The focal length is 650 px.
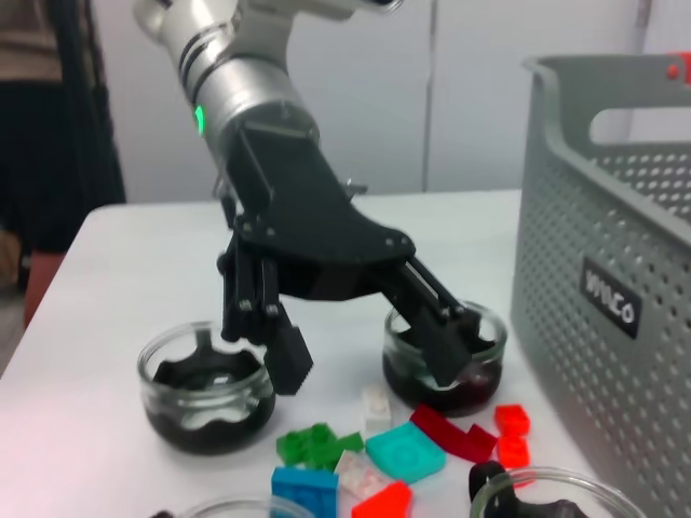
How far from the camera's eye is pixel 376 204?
28.00 inches

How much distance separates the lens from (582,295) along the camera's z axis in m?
0.350

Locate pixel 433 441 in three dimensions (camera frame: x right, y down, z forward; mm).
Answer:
(46, 102, 373)

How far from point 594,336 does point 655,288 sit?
6.4 centimetres

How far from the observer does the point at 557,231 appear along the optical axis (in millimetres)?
377

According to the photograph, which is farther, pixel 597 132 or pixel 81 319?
pixel 597 132

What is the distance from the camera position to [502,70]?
0.769 meters

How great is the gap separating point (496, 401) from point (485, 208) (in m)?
0.328

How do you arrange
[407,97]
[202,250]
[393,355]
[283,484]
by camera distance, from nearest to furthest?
[283,484] < [393,355] < [202,250] < [407,97]

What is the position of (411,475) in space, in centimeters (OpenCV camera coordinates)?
(3.2, 11.2, 34.7)

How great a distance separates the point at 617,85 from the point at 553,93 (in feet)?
0.358

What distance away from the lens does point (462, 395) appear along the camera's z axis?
0.384 m

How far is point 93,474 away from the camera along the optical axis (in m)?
0.351

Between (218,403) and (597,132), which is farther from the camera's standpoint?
(597,132)

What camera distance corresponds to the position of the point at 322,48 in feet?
2.481

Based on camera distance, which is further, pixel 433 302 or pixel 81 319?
pixel 81 319

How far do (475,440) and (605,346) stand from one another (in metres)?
0.090

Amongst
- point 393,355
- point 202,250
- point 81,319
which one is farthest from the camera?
point 202,250

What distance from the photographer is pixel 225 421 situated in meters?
0.348

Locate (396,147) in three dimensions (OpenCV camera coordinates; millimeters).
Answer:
(56, -144, 813)

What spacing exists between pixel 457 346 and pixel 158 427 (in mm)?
169

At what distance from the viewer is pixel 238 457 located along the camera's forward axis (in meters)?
0.365

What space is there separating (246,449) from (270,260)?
4.98 inches
